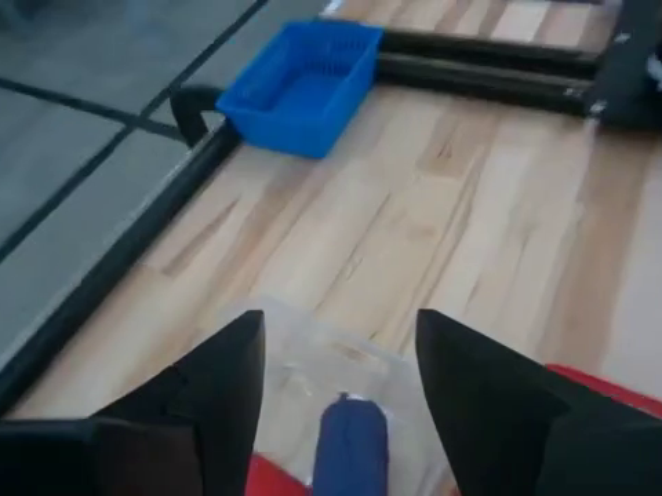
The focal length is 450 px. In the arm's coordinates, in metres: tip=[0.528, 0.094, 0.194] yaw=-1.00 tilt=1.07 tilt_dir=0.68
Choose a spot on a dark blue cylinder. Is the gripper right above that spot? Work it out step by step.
Dark blue cylinder: pixel (350, 441)
Spot straight below the gripper: (383, 475)
Offset right in the image ≈ -0.015 m
Offset up in the image ≈ 0.018 m
Image right, in the arm's axes = (cos(yaw), sin(yaw)) = (cos(-1.00), sin(-1.00)) = (0.540, -0.841)
Image up, in the arm's axes = (-sin(yaw), cos(yaw)) = (0.841, 0.540)
Move = offset right × image right + offset up × image up = -0.015 × (0.540, -0.841) + 0.018 × (0.841, 0.540) = (0.007, 0.022) m
Goal = tip + move = (0.528, 0.094) + (0.007, 0.022) = (0.535, 0.116) m
Length of the move = √(0.007² + 0.022²) = 0.023 m
Lined up (within 0.02 m)? 0.023 ≥ 0.02, so no
